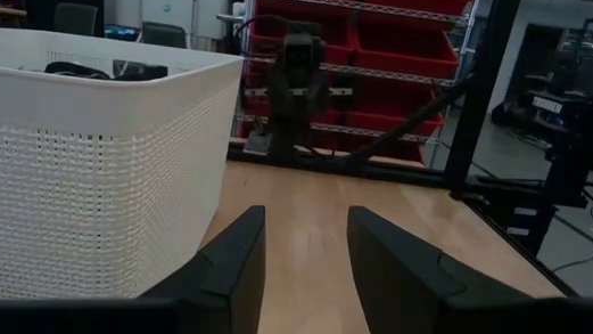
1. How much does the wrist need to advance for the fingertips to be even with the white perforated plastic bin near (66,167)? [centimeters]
Approximately 8.0 cm.
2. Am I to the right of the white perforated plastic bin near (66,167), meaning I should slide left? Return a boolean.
True
